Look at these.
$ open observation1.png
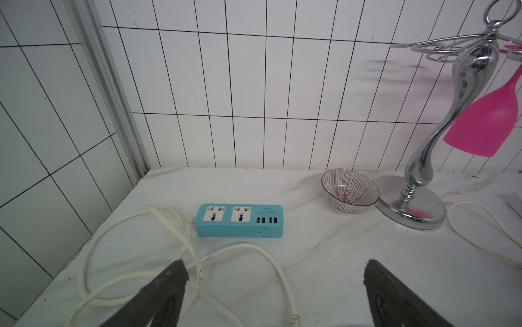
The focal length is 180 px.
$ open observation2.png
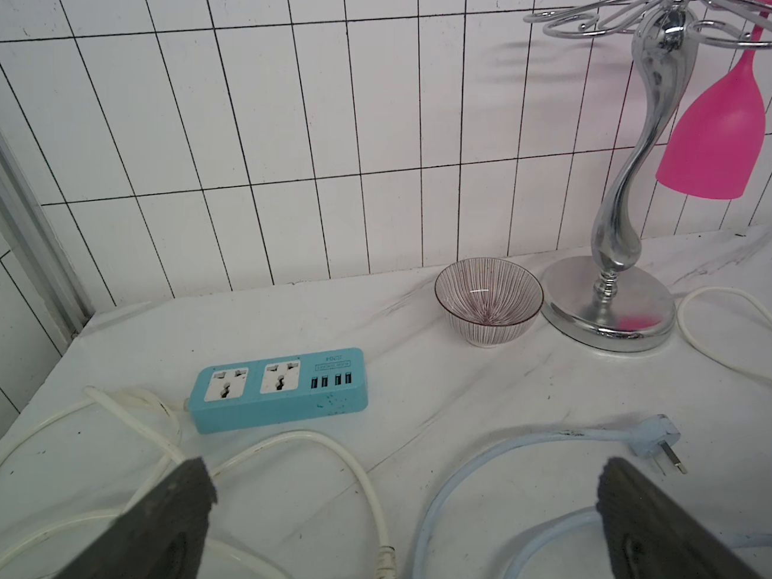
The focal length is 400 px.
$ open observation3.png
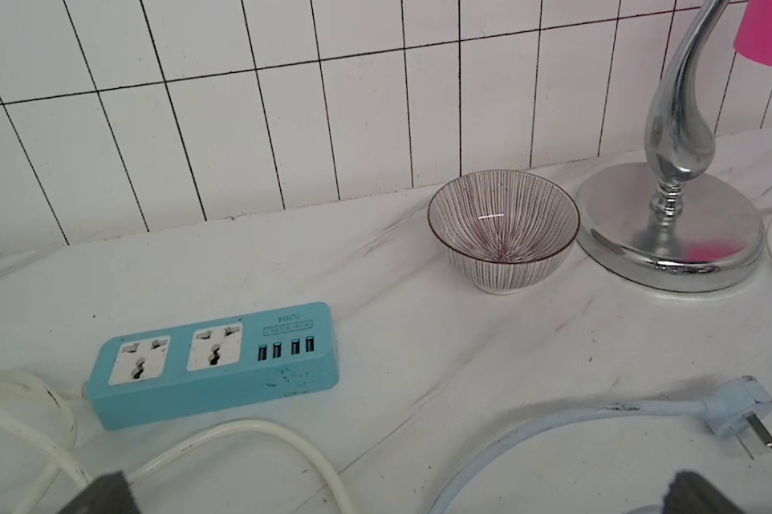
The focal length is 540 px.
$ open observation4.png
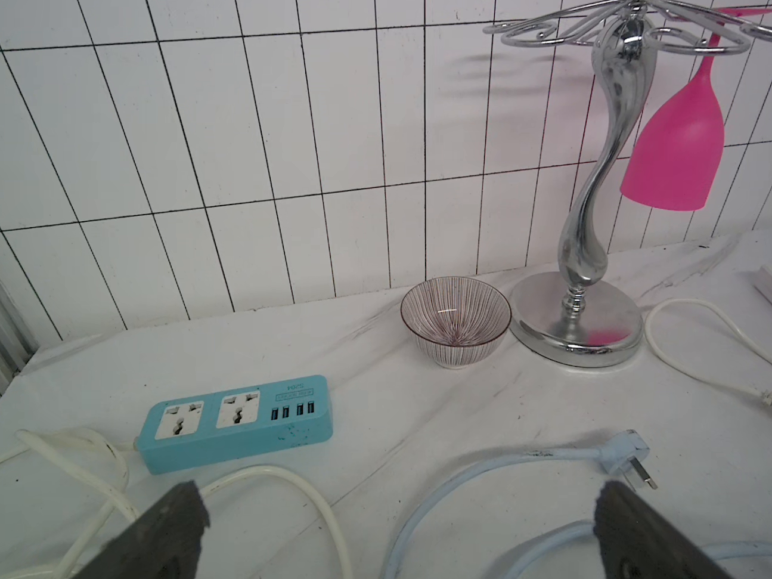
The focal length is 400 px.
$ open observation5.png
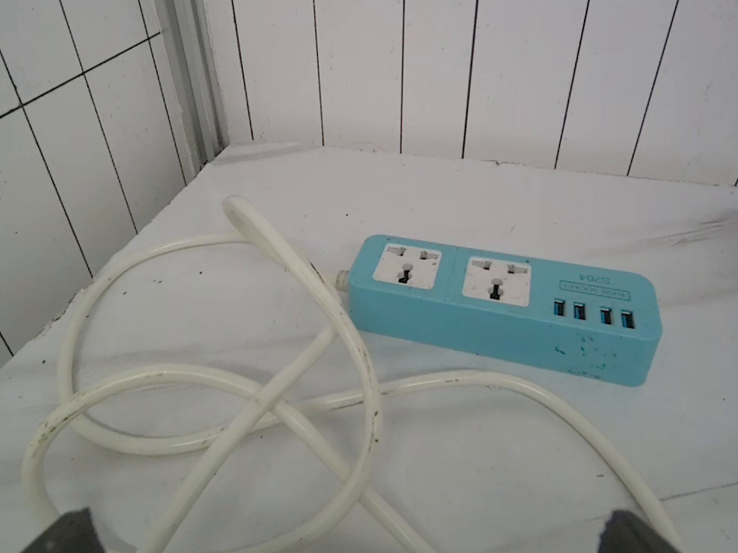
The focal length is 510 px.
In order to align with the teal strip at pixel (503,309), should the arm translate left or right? Right.
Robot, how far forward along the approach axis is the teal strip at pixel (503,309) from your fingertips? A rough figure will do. 15 cm.
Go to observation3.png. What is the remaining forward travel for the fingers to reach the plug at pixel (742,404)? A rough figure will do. 17 cm.
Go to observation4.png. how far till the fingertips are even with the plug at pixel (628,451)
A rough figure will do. 17 cm.
